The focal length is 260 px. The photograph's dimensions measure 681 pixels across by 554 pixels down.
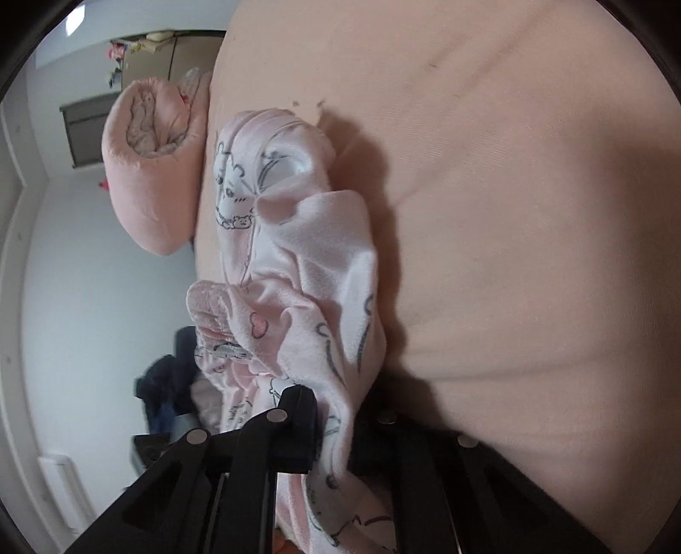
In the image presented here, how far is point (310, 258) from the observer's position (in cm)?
8.6

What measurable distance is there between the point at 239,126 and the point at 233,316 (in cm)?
8.3

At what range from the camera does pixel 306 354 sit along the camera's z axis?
0.302 feet

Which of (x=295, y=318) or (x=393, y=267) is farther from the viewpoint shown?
(x=295, y=318)

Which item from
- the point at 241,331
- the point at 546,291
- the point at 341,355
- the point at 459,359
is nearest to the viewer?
the point at 546,291

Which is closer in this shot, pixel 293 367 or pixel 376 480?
pixel 376 480

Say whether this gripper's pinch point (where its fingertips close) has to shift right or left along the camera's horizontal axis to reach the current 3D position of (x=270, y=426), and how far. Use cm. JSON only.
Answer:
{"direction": "left", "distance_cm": 2.3}

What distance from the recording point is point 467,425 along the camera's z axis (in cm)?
6.3

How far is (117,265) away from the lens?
1.737 m

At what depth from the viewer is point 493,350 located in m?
0.052

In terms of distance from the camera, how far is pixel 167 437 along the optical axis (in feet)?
0.797

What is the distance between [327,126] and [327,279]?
6.8 centimetres

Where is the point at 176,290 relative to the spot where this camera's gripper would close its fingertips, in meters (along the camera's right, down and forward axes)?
(-1.407, -0.110, 1.837)

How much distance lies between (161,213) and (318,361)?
0.880 metres

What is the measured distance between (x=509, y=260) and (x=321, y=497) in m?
0.093

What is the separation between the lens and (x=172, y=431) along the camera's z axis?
0.240m

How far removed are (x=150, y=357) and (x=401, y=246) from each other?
2.314 metres

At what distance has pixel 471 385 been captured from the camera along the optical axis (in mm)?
60

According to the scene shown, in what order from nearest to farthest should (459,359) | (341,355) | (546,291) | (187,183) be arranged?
(546,291) < (459,359) < (341,355) < (187,183)

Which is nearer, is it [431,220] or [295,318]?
[431,220]

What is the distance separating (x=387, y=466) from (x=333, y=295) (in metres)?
0.059

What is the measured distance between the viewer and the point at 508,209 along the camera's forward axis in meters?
0.045

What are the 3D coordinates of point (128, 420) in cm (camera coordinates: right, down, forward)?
(-170.6, 97.3, 145.2)

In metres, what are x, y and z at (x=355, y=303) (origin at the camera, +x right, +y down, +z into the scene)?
(0.005, 0.001, 0.083)

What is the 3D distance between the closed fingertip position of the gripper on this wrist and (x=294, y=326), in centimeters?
4.5

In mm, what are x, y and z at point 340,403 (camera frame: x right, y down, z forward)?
(0, 33, 81)

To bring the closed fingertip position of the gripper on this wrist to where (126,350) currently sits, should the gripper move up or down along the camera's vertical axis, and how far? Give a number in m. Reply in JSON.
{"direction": "down", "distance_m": 0.379}
